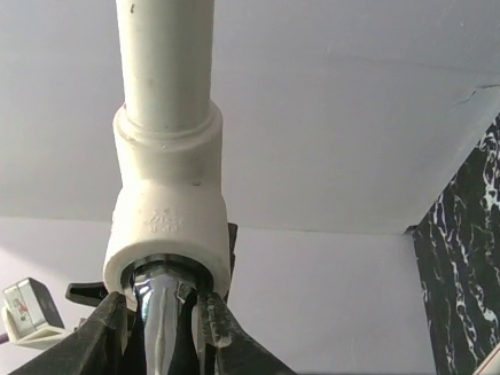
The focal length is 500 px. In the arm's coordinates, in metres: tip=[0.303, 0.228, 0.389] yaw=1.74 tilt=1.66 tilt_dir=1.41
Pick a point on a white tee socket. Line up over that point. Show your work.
White tee socket: pixel (168, 211)
Where the gripper would land: right of the picture
Gap right in the picture ~ 0.006 m (measured in the arm's xy plane; from this camera angle, the point appears left of the landing spot)
Gap up in the picture ~ -0.028 m
Picture right, in the arm's axes = (cos(yaw), sin(yaw)) = (cos(1.74), sin(1.74)) = (-0.168, 0.986)
Picture up, in the arm's axes = (-sin(yaw), cos(yaw)) = (-0.986, -0.168)
Move = gap right * picture right + gap up * picture up = 0.006 * (-0.168, 0.986) + (-0.028) * (-0.986, -0.168) = (0.027, 0.011) m
Goal = tip + move = (0.303, 0.228) + (0.027, 0.011) = (0.330, 0.239) m
Distance to move = sqrt(0.027**2 + 0.011**2) = 0.029 m
Lined up already (within 0.02 m)? 0.029 >= 0.02, so no
